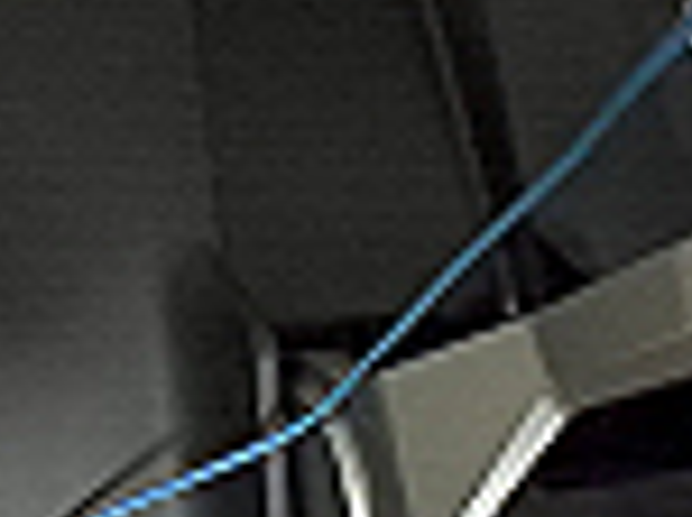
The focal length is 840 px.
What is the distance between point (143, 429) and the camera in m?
0.373

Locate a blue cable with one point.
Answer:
(447, 281)

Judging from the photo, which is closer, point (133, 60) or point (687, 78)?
point (133, 60)

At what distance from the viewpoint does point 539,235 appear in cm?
50.4

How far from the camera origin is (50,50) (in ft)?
1.274

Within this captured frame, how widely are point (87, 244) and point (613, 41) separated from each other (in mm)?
364

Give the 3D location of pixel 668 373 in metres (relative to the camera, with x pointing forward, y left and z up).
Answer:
(0.252, -0.088, -0.032)

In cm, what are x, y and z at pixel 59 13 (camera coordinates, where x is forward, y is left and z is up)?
(39.3, 14.0, 12.1)

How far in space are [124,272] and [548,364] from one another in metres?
0.197

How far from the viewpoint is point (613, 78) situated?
1.825ft

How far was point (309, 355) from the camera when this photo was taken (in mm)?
369

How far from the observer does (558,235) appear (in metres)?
0.508

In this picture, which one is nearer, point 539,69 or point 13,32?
point 13,32

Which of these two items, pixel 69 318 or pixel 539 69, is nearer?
pixel 69 318

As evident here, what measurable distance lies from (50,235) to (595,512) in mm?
250

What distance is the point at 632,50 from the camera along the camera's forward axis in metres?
0.568

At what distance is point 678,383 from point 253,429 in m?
0.180

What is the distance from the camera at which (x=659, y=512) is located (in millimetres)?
255
